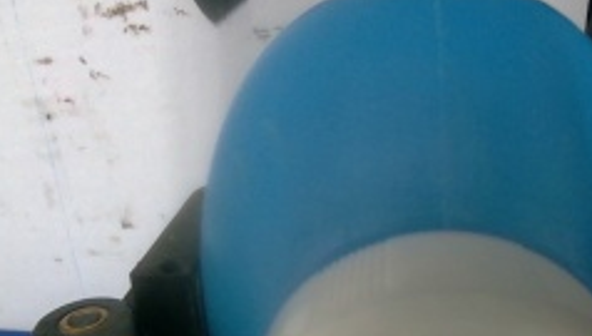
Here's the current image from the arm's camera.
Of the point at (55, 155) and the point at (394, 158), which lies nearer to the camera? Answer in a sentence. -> In the comparison between the point at (55, 155) and the point at (394, 158), the closer to the camera is the point at (394, 158).
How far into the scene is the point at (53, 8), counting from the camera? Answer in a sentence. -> The camera is separated from the point at (53, 8) by 30.7cm.
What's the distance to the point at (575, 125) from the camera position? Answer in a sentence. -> The photo places the point at (575, 125) at a depth of 8.2cm.
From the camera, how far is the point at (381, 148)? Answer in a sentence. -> The point at (381, 148) is at a depth of 8.1cm.
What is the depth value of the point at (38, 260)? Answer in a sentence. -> The camera sees the point at (38, 260) at a depth of 36.1cm.
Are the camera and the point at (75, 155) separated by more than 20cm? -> yes
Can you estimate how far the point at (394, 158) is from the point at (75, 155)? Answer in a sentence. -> The estimated distance from the point at (394, 158) to the point at (75, 155) is 29.0cm.
